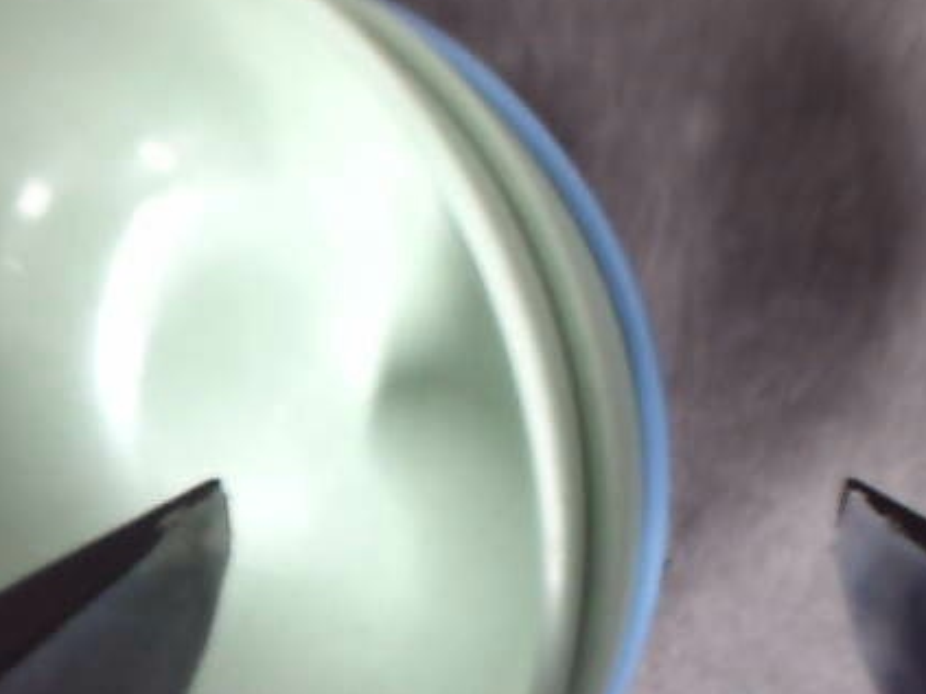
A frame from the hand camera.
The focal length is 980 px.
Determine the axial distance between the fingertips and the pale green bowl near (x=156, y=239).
55 mm
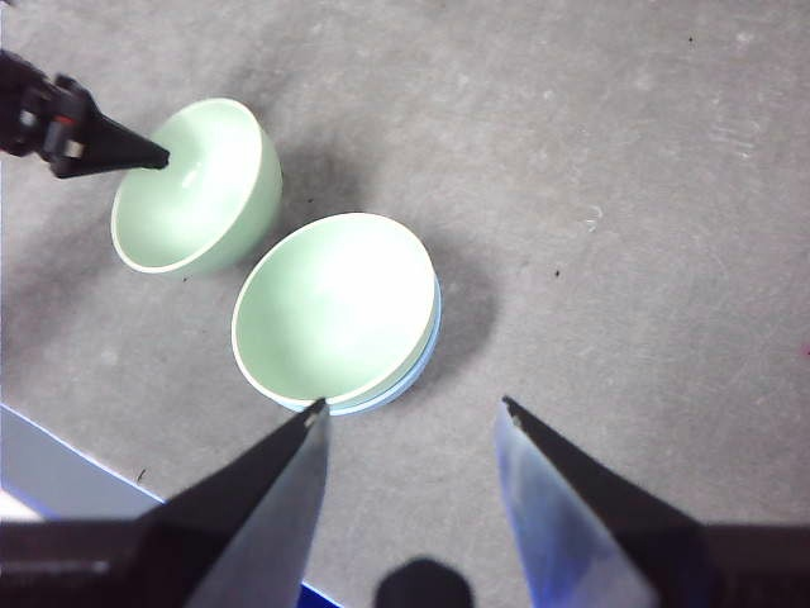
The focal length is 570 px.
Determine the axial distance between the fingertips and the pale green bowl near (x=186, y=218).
347 mm
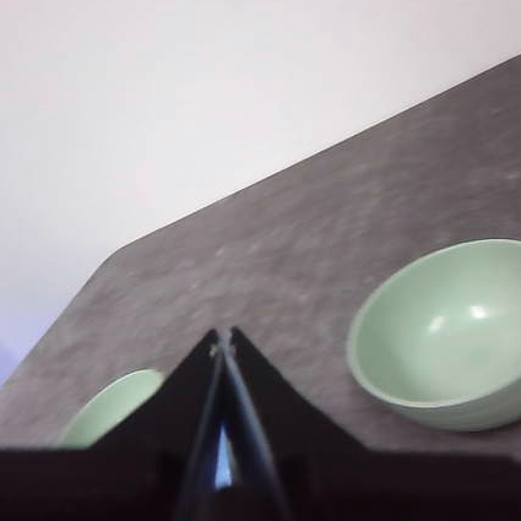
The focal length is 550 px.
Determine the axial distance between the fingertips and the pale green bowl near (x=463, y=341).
221 mm
